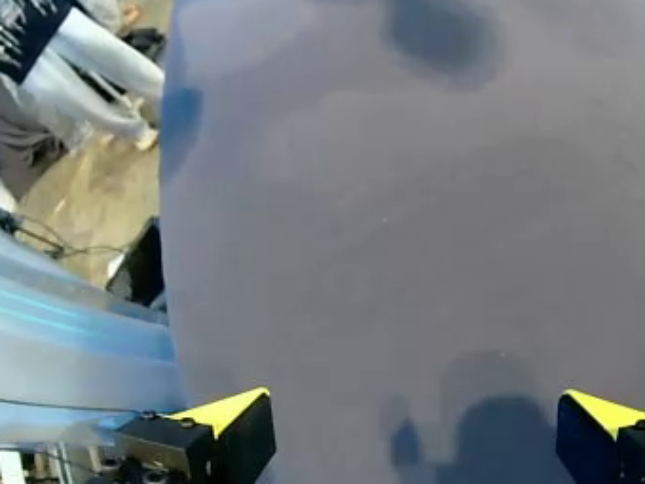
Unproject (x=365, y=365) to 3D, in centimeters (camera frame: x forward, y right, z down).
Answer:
(30.3, 3.1, 9.7)

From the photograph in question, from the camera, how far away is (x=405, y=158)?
1.145 feet

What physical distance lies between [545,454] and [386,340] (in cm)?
15.2

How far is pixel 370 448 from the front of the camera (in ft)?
0.91

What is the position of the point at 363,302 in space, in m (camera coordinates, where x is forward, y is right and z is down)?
(0.320, 0.032, 0.049)

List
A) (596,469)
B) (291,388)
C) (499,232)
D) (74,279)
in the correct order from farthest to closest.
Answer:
1. (74,279)
2. (291,388)
3. (499,232)
4. (596,469)

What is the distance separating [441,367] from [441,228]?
11.2cm

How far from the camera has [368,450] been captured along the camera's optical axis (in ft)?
0.92

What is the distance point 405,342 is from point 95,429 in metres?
0.62

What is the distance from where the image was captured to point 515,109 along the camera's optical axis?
323 millimetres

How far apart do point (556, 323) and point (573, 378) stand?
4.4cm

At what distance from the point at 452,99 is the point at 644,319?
0.26 metres

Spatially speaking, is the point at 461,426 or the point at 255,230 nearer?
the point at 461,426

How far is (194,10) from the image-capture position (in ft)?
2.07

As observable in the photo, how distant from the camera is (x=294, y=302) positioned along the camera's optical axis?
0.34 meters

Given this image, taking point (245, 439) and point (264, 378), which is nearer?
point (245, 439)

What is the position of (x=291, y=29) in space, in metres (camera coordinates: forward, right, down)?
(0.485, -0.056, -0.283)

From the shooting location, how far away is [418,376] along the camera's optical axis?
283 millimetres

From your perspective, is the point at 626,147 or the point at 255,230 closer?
the point at 626,147

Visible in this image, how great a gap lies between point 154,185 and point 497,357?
1726mm

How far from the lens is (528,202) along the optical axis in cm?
29.1

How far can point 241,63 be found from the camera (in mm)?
496

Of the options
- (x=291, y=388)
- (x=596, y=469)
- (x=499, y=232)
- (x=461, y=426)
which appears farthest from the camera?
(x=291, y=388)
